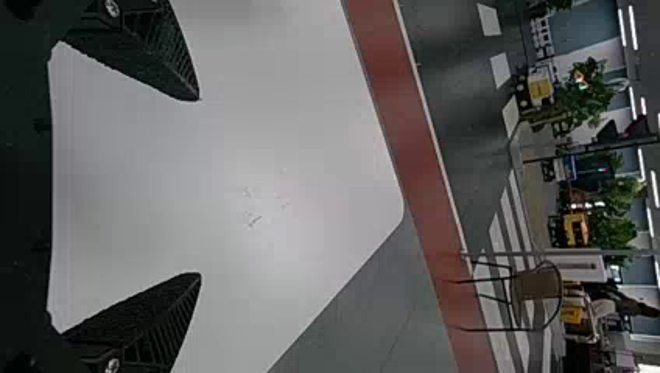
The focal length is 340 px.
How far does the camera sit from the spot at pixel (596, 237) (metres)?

8.475

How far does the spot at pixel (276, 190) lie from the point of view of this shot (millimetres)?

378

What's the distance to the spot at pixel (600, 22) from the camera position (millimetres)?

8718

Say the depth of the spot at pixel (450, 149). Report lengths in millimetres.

3489

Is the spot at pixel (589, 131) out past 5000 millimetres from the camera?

yes

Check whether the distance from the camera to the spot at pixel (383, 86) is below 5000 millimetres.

yes

